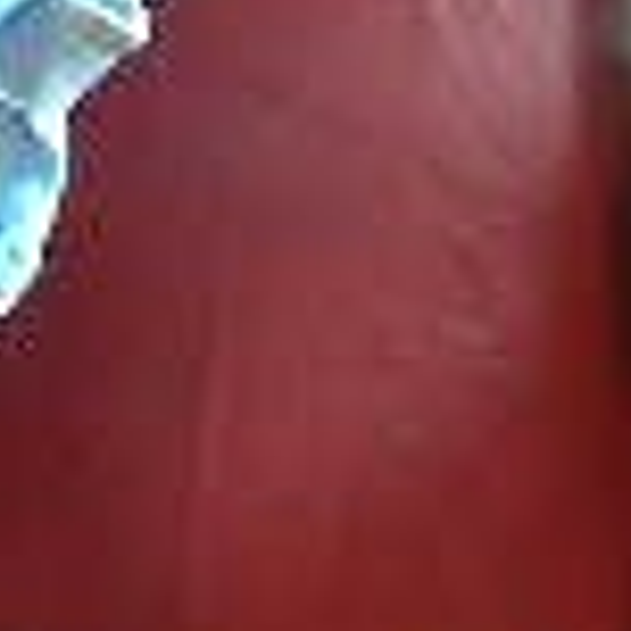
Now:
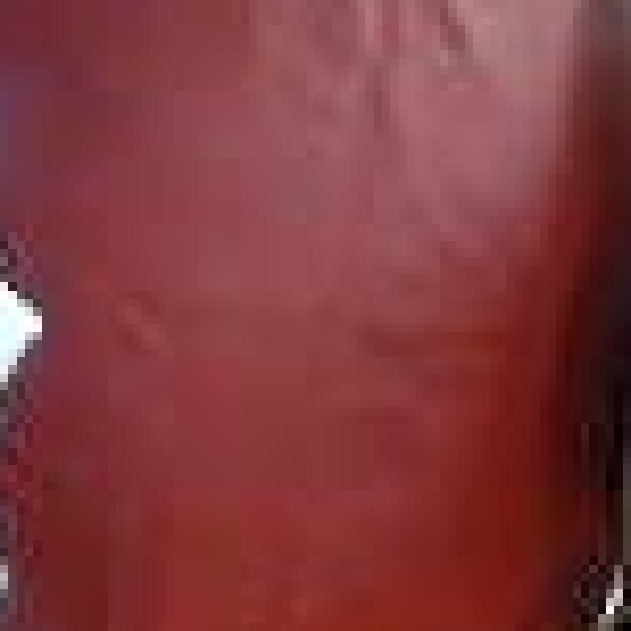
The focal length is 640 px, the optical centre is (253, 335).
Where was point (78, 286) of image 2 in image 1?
out of view
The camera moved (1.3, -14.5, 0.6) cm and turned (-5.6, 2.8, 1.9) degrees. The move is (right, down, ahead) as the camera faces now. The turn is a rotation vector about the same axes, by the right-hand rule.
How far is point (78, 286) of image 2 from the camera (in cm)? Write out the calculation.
Match in image 1: out of view, so can't triangulate
Depth by eye ≈ 21.3 cm
